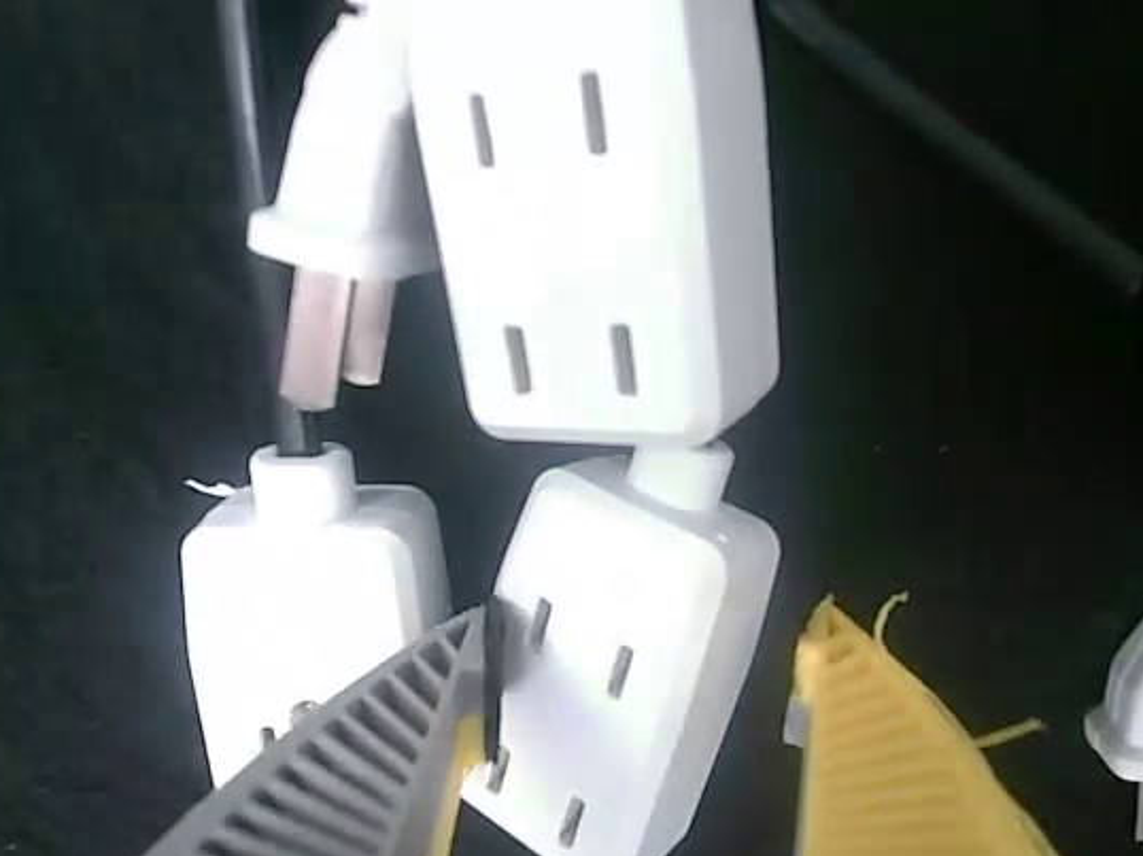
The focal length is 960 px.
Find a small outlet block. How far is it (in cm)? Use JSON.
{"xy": [638, 725], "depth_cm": 10.9}
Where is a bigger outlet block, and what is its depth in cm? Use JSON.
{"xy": [593, 215], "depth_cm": 8.6}
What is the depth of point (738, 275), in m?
0.09
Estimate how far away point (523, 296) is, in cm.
9.2
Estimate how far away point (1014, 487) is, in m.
0.12
